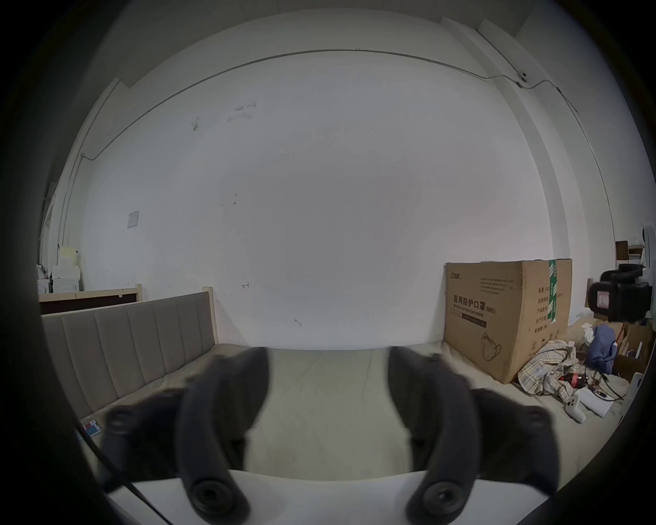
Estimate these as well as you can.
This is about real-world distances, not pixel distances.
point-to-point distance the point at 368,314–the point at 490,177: 140.3 centimetres
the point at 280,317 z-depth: 112.4 centimetres
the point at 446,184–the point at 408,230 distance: 46.0 centimetres
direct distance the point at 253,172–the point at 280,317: 96.8 centimetres
